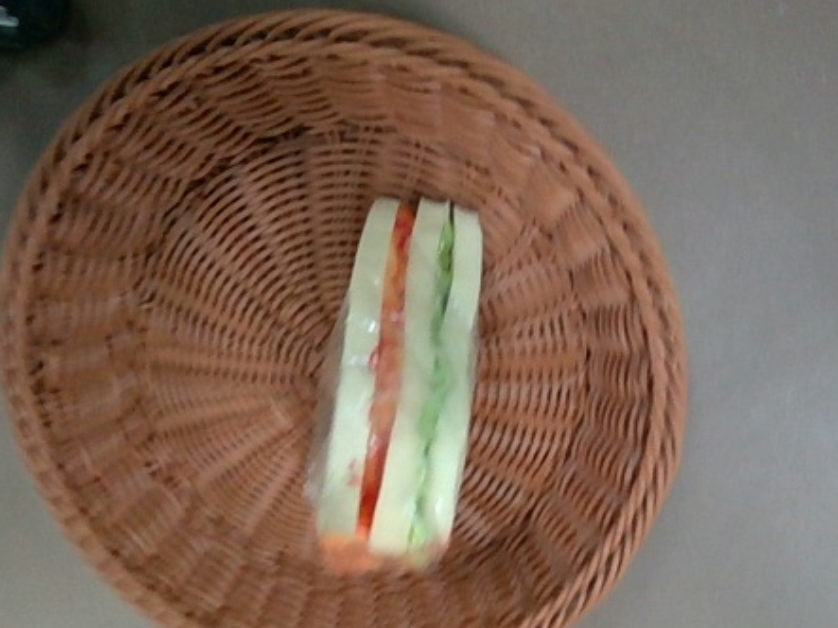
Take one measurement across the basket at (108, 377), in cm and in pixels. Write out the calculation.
Real size: about 26.2 cm
Edges: (30, 466), (655, 238)
Size in pixels = sqrt((655 - 30)^2 + (466 - 238)^2) = 665 px
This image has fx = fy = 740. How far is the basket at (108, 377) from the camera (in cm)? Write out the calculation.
Distance from the camera = focal length * real size / size in pixels = 740 * 26.2 / 665 = 29.2 cm
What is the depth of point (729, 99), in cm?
27.8
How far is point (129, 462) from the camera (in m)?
0.318
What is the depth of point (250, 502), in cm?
33.6
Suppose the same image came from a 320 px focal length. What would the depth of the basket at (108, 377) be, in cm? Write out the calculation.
Distance from the camera = focal length * real size / size in pixels = 320 * 26.2 / 665 = 12.6 cm
